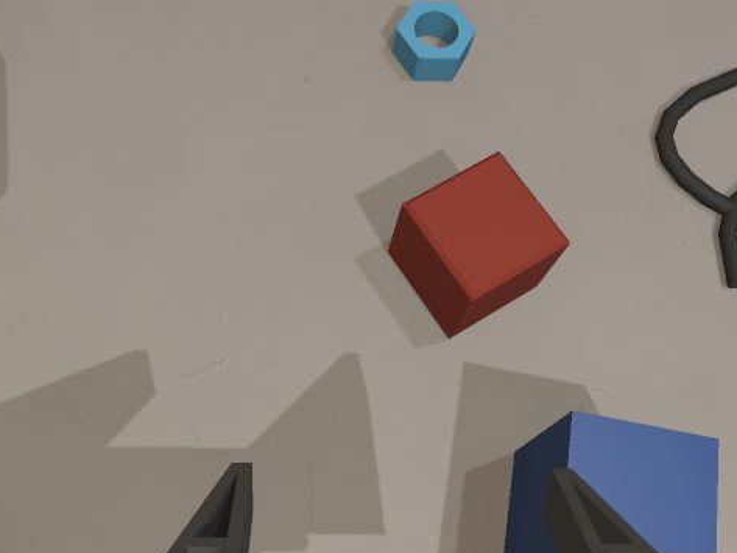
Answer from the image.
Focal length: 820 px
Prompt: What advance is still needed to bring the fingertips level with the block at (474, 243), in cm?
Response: 10.1 centimetres.

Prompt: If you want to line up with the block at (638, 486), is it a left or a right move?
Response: Right.

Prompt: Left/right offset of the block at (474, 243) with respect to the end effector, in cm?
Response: Right by 3.1 centimetres.

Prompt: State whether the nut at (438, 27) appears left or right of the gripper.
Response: Right.

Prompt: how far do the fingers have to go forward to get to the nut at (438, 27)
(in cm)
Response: 19.9 centimetres.

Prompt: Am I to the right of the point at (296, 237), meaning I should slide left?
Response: Yes.

